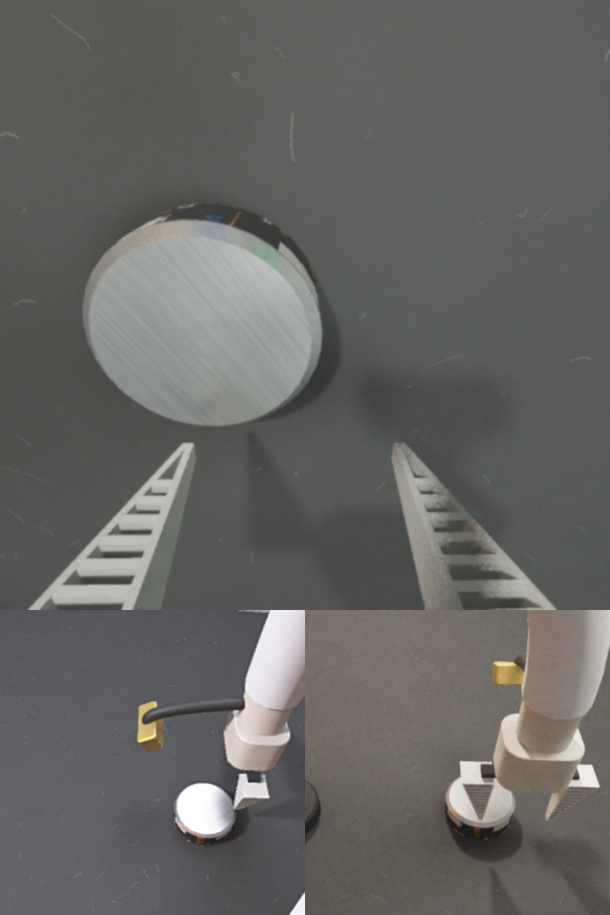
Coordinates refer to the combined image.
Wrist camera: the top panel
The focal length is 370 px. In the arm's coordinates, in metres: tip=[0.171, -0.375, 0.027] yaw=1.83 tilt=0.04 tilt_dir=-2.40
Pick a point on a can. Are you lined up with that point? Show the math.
Can: pixel (206, 315)
Where the gripper would land: (297, 374)
Error right in the picture ~ -0.030 m
Error up in the picture ~ 0.050 m
Picture right, in the arm's axes = (cos(yaw), sin(yaw)) = (cos(1.83), sin(1.83)) = (-0.256, 0.967)
Picture up, in the arm's axes = (-sin(yaw), cos(yaw)) = (-0.967, -0.256)
Move = error right * picture right + error up * picture up = -0.030 * (-0.256, 0.967) + 0.050 * (-0.967, -0.256) = (-0.041, -0.042) m
Goal = tip + move = (0.171, -0.375) + (-0.041, -0.042) = (0.130, -0.417) m
Length of the move = sqrt((-0.041)**2 + (-0.042)**2) = 0.059 m
Lined up (within 0.02 m)? 0.059 >= 0.02, so no
